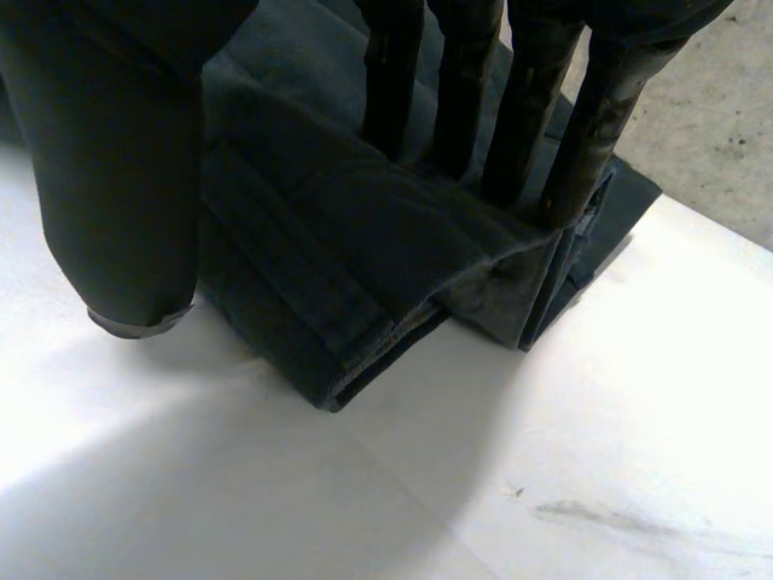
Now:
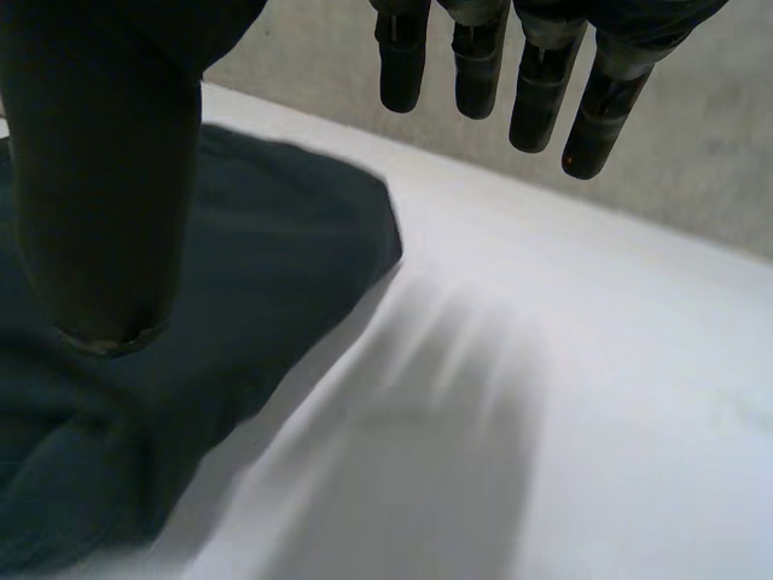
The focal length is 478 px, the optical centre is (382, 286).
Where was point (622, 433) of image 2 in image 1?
out of view
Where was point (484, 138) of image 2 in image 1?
[661, 147]
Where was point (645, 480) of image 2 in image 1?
out of view
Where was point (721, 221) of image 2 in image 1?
out of view
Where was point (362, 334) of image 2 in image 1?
[535, 352]
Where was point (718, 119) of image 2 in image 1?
out of view
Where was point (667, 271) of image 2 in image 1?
out of view
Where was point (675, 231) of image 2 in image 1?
out of view
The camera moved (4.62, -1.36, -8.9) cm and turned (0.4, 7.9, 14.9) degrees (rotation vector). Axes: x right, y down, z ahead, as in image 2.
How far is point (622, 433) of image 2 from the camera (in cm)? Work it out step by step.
In image 1: out of view, so can't triangulate
Depth by eye ≈ 23.8 cm
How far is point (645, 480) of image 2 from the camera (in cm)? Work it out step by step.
In image 1: out of view, so can't triangulate
Depth by eye ≈ 21.4 cm
